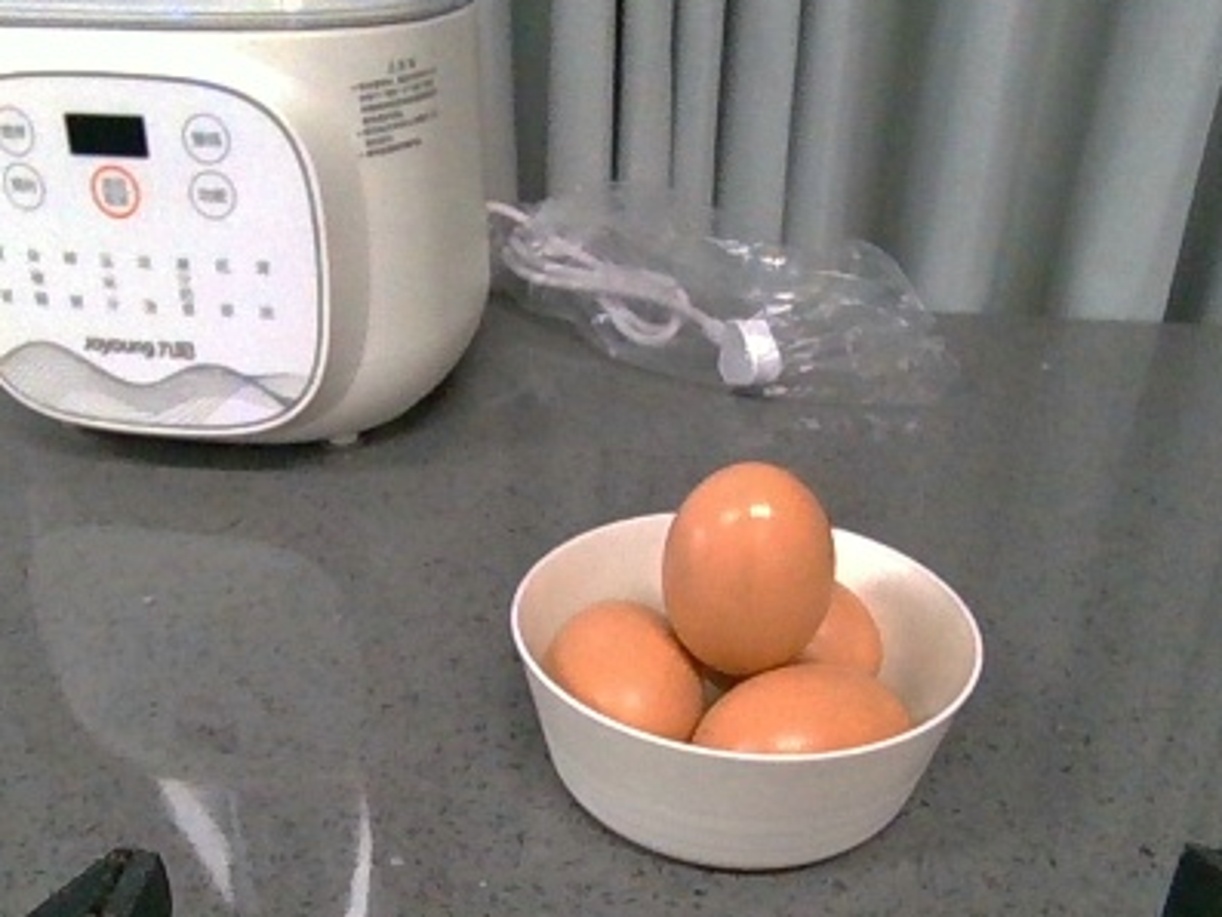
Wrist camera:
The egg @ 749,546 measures 4.1 centimeters across.
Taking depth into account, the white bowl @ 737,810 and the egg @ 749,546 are 6.2 centimeters apart.
